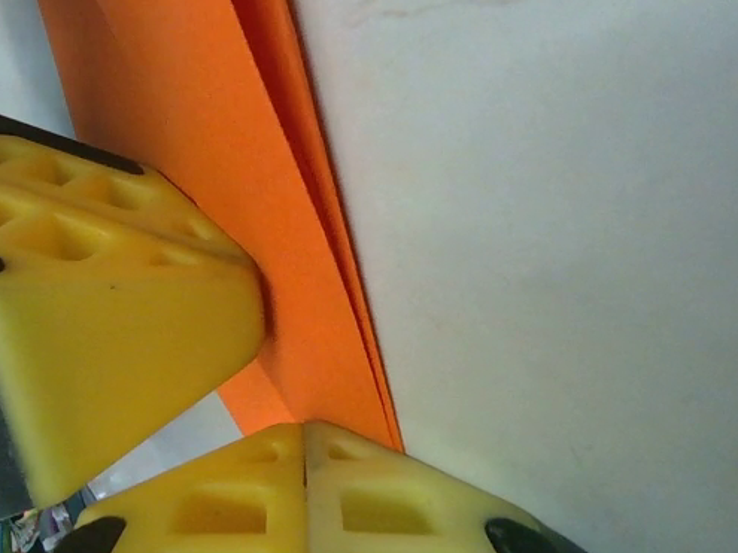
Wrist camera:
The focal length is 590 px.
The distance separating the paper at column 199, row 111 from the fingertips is 6 centimetres.
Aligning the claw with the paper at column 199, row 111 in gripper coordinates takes 2 centimetres to the left and 5 centimetres up.
